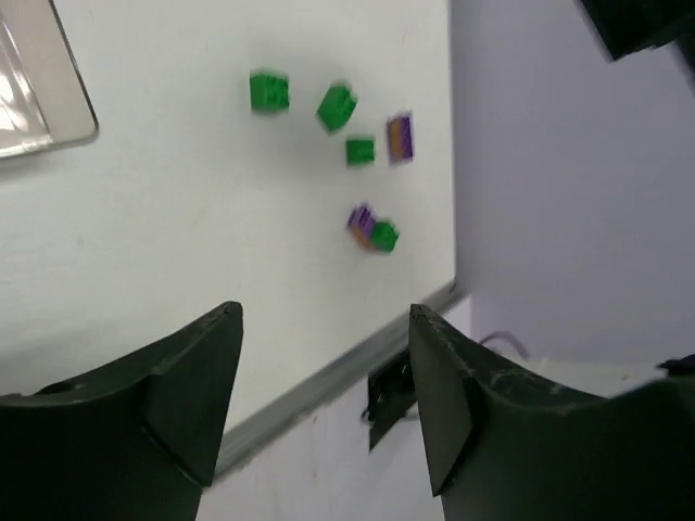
Operator: Report the depth value at point (228, 29).
Robot: 369 millimeters
Operator: Which is closer: the tray seen at (49, 109), the purple brick seen at (400, 137)?
Robot: the tray
Operator: Which is closer to the camera if you compare point (331, 380) and point (403, 88)?
Robot: point (331, 380)
Operator: Tell me the distance between point (543, 98) and the tray seen at (49, 109).
Robot: 728 millimeters
